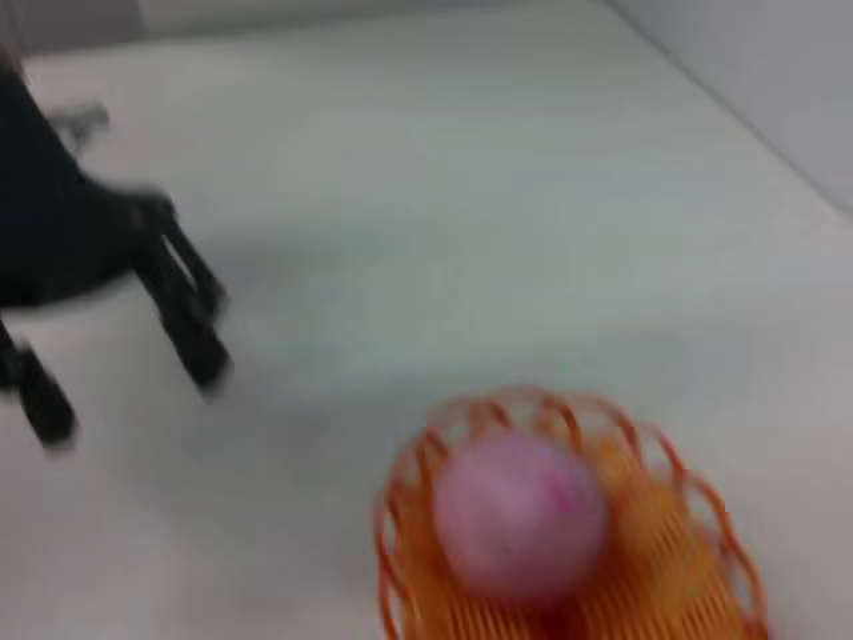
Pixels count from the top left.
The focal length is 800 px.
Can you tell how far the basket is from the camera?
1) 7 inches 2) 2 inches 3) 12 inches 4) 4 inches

3) 12 inches

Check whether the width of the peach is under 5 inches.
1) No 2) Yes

2) Yes

